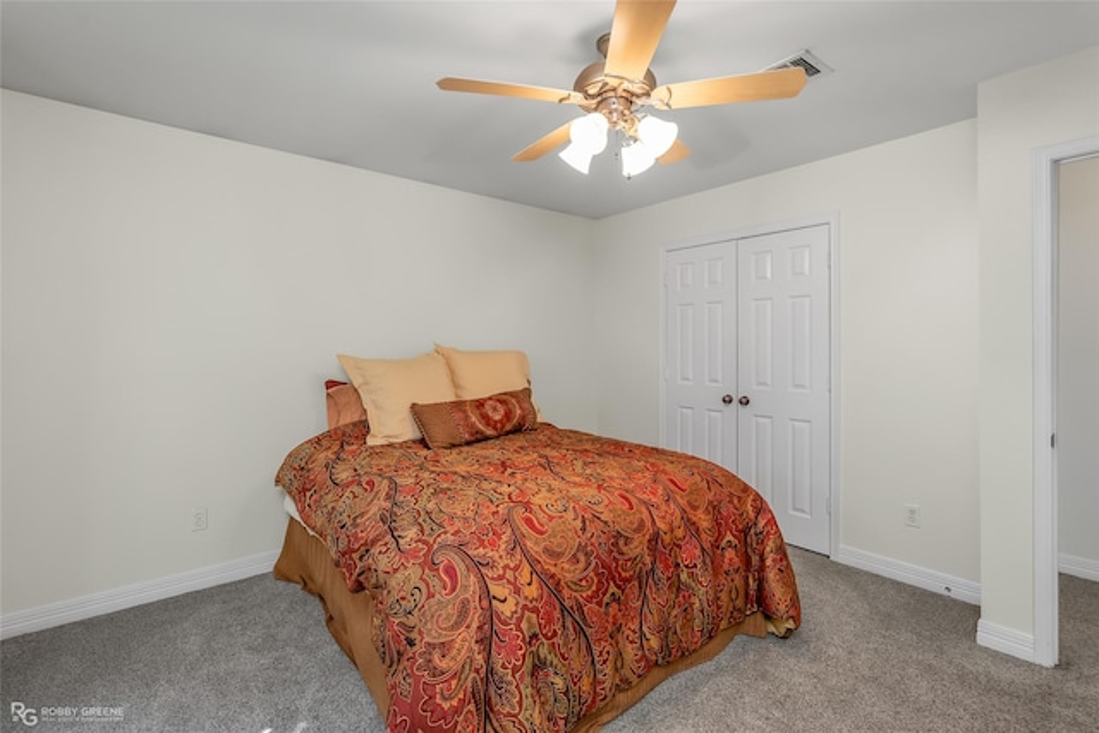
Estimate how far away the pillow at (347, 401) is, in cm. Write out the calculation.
Edge pixels: (332, 379), (332, 429)
True size ≈ 28.0 cm
Apparent size = 429 - 379 = 50 px
Focal length ≈ 520 px
Distance from the camera = focal length × true size / apparent size = 520 × 28.0 / 50 = 291.2 cm
